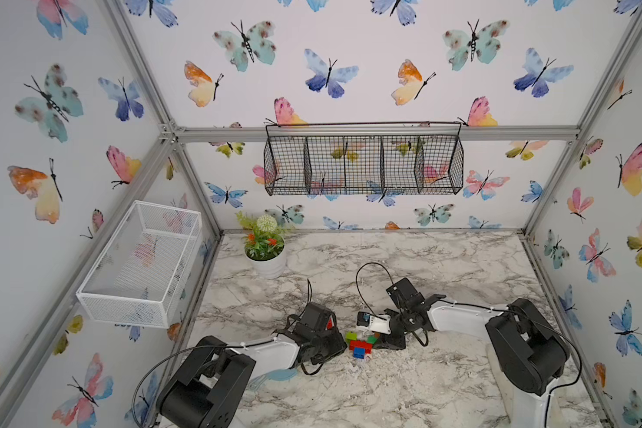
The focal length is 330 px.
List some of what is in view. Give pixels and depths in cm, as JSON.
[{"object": "white flower pot", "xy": [269, 268], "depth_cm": 104.6}, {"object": "white mesh basket", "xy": [145, 265], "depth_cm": 88.4}, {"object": "black wire basket", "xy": [368, 157], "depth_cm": 99.0}, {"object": "green artificial plant", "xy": [264, 240], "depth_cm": 98.8}]
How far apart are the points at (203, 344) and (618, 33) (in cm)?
112.1
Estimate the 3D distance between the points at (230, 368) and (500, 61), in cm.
92.7
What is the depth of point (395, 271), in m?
1.117
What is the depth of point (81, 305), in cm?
60.7
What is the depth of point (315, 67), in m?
0.841
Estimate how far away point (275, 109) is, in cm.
92.4
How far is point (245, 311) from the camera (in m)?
1.021
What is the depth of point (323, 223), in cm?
125.2
